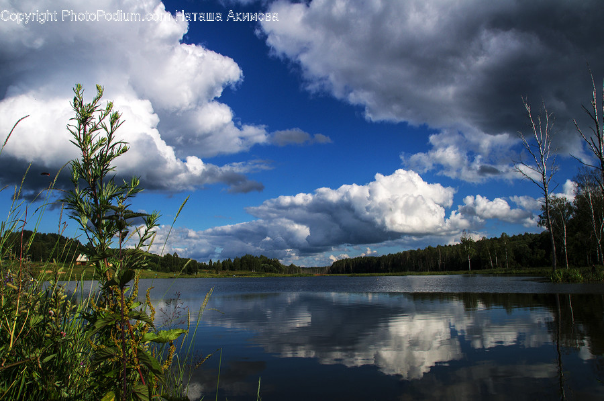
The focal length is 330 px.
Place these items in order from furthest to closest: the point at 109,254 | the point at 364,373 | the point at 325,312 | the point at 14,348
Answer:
1. the point at 325,312
2. the point at 364,373
3. the point at 14,348
4. the point at 109,254

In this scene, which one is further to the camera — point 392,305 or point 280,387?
point 392,305

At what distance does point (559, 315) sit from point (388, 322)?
6345 mm

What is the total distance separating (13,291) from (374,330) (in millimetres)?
10529

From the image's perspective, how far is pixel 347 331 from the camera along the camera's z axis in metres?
11.9

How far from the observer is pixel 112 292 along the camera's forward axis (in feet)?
6.12

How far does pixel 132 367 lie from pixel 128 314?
31cm

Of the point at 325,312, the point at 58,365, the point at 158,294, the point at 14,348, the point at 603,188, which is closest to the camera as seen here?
the point at 14,348

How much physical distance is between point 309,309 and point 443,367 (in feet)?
42.3

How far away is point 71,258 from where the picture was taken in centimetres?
405

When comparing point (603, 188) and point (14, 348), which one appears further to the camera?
point (603, 188)

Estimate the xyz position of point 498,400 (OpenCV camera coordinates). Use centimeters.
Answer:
(327, 333, 557)

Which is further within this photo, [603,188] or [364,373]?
[364,373]

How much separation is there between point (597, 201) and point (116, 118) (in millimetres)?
65911

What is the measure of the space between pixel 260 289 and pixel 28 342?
4772 cm

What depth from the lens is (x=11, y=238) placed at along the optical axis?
3.89m

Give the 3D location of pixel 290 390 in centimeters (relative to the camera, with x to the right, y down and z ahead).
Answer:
(-23, 367, 645)

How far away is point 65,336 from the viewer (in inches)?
126

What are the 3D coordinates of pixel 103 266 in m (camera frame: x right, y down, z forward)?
(-1.15, 0.38, 1.93)

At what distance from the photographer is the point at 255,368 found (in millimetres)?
7934

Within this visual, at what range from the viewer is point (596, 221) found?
4728cm

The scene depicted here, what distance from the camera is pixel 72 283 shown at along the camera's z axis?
27.3 meters

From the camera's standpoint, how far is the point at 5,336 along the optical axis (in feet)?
9.63
